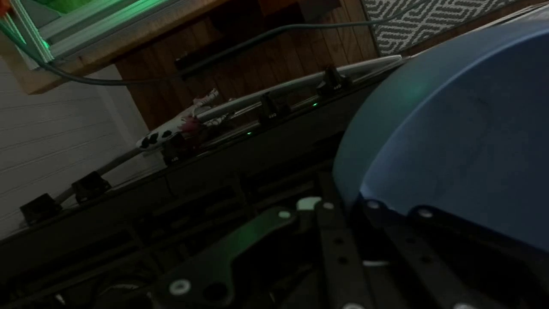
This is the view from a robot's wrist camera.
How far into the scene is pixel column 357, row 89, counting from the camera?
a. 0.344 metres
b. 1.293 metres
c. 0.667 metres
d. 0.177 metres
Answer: a
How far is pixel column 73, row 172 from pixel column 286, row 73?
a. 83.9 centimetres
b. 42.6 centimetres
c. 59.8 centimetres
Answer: a
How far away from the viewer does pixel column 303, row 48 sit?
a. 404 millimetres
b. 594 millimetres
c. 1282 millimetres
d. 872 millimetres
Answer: c
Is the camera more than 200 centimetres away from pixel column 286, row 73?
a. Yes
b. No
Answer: b
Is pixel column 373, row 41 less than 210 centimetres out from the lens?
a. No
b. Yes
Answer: b
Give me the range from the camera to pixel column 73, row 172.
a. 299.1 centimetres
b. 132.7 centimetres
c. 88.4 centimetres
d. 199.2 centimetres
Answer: c
